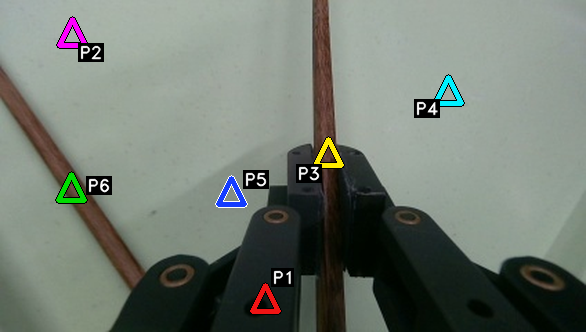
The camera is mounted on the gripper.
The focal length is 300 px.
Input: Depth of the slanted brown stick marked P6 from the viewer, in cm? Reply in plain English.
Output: The slanted brown stick marked P6 sits about 10.0cm away.
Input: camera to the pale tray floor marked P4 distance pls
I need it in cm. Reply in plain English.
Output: Roughly 15.6cm.
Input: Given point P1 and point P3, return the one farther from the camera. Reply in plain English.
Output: Point P3, it's more distant.
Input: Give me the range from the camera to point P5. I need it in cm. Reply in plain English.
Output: Estimated at 11.3cm.
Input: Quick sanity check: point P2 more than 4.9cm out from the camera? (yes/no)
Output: yes
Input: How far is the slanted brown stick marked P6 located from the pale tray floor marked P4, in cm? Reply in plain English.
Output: About 17.2cm, straight-line.
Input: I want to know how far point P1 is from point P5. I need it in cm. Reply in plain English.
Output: Somewhere around 6.7cm.
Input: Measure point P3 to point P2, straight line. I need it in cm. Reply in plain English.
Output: Roughly 11.3cm in a straight line.
